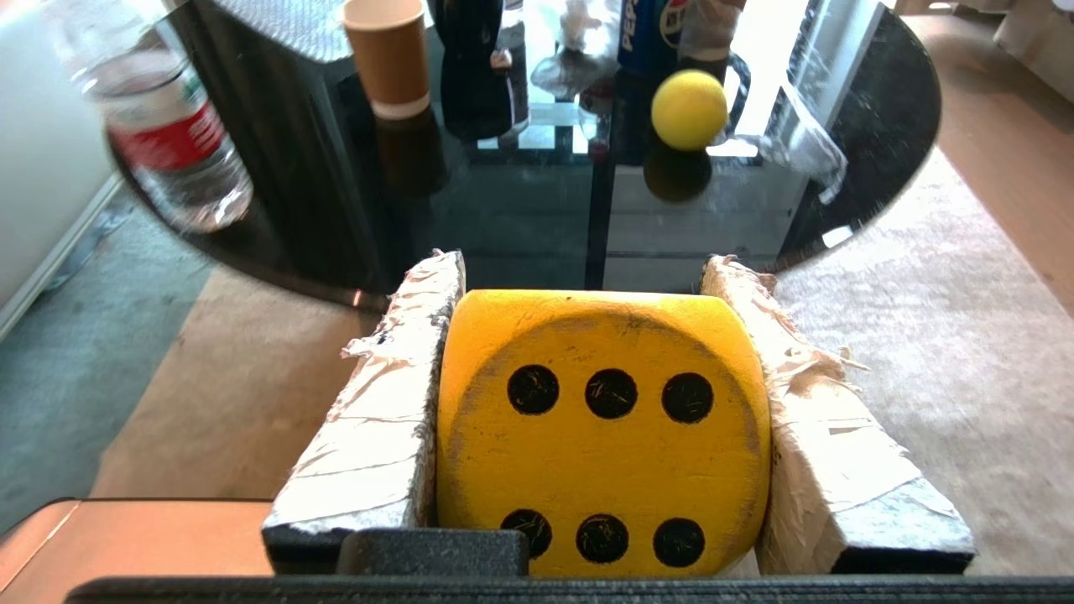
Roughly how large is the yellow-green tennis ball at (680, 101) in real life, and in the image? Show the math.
Physical span: about 6.4 cm
Endpoints: (662, 83), (714, 135)
Span in the image = sqrt((714 - 662)^2 + (135 - 83)^2) = 74 px
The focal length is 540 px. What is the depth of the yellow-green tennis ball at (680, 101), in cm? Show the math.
Distance from the camera = focal length * physical span / span in the image = 540 * 6.4 / 74 = 46.7 cm
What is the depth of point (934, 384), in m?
0.83
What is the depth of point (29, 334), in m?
0.93
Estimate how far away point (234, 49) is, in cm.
63.3
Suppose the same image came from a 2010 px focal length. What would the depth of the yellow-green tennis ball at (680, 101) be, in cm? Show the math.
Distance from the camera = focal length * physical span / span in the image = 2010 * 6.4 / 74 = 173.8 cm
